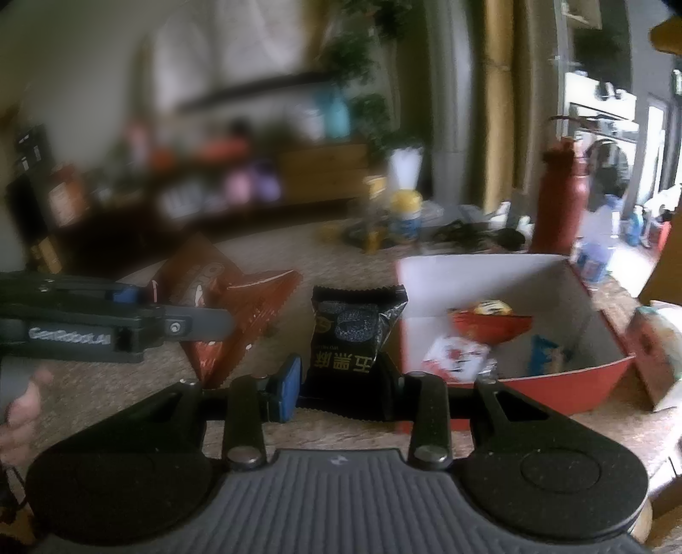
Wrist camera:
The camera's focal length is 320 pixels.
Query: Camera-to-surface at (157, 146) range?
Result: Its depth is about 5.6 feet.
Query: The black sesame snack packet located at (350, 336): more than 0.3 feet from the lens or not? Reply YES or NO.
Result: YES.
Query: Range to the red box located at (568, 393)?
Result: Roughly 0.9 feet.
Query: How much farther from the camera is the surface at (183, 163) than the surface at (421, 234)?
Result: Looks like 3.6 feet.
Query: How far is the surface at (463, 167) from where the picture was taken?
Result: Approximately 5.3 feet.
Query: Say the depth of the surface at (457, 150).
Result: Roughly 5.1 feet from the viewpoint.
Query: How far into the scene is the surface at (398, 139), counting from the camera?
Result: Close to 5.3 feet.
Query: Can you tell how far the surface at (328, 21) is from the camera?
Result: The camera is 4.4 feet from the surface at (328, 21).
